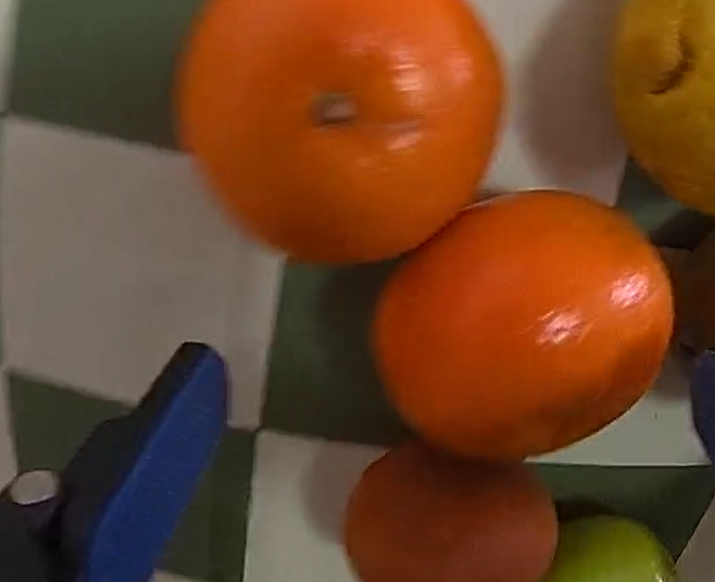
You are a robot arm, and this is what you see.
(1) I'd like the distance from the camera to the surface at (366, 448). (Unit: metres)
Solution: 0.209 metres
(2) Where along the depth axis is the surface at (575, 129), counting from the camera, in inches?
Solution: 6.5 inches
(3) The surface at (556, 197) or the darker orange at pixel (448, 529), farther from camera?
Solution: The darker orange at pixel (448, 529)
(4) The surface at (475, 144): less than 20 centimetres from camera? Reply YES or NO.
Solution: YES
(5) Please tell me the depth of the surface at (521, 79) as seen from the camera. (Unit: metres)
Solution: 0.159 metres
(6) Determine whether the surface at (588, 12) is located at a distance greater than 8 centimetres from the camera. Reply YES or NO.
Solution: YES
